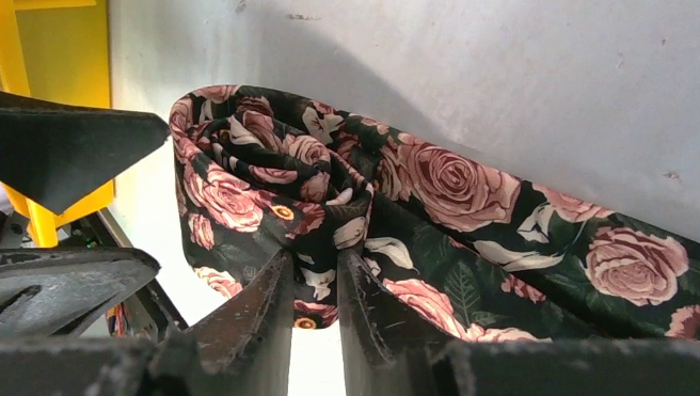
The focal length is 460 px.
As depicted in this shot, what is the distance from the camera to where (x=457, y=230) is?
0.451 feet

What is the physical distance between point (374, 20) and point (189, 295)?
0.807 feet

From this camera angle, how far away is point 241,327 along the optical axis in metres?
0.083

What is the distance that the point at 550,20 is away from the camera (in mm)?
106

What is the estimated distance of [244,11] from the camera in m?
0.173

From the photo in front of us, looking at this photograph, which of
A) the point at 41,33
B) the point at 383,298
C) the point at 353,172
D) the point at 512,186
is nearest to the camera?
the point at 383,298

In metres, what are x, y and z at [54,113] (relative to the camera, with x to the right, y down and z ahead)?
(-0.124, -0.035, 0.183)

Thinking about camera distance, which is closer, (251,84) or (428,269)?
(428,269)

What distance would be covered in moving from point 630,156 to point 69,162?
211 mm

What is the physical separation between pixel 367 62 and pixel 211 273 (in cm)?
9.1

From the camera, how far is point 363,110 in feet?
0.496

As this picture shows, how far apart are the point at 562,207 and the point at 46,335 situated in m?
0.171

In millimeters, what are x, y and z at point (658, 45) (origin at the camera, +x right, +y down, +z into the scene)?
(61, -30, 95)

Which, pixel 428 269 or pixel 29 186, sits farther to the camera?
pixel 29 186

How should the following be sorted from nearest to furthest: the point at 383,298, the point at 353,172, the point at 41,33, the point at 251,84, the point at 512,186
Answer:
the point at 383,298 < the point at 512,186 < the point at 353,172 < the point at 251,84 < the point at 41,33

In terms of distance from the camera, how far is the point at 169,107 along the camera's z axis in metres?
0.239

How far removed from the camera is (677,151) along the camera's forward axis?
0.099 metres

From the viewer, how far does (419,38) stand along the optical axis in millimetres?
129

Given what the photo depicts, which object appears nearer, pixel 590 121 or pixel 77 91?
pixel 590 121

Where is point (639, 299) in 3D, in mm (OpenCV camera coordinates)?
(66, 23, 109)

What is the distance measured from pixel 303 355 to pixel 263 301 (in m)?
0.149

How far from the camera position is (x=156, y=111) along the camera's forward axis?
0.252 m

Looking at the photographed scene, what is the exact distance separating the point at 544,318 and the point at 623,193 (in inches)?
1.51
